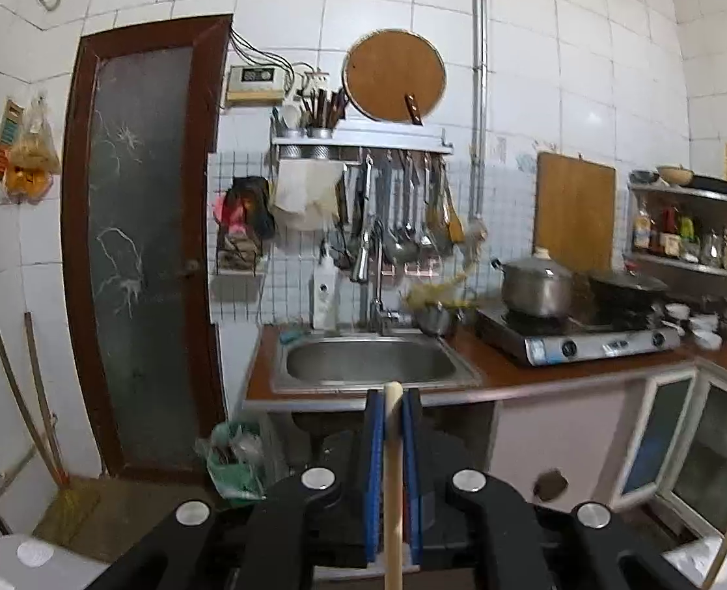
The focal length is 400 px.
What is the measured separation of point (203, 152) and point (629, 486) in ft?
6.49

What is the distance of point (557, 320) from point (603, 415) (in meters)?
0.36

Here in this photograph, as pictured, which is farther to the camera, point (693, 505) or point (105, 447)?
point (105, 447)

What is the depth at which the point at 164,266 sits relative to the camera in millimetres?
1323

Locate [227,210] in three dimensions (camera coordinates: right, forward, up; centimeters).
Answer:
(-45.0, 125.5, 27.8)

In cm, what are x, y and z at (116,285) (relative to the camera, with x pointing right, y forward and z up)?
(-93.5, 131.3, 3.9)

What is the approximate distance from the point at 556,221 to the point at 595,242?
0.23 m

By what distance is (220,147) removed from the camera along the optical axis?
1253 millimetres

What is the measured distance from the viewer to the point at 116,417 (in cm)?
142.3

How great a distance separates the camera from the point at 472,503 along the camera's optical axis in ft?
0.21

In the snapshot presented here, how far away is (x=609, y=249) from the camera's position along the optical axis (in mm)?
1523

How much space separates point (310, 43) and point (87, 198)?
983 mm

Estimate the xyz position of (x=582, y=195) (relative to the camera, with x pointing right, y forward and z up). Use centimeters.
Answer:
(90.4, 145.9, 42.2)

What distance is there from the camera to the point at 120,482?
1419 mm

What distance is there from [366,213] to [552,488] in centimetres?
111.7

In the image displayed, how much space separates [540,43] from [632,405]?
1461 millimetres

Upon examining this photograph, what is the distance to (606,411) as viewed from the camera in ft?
3.65

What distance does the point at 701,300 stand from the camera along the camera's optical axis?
1.48 m

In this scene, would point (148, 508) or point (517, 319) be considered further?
point (148, 508)

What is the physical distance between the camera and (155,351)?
138.7cm
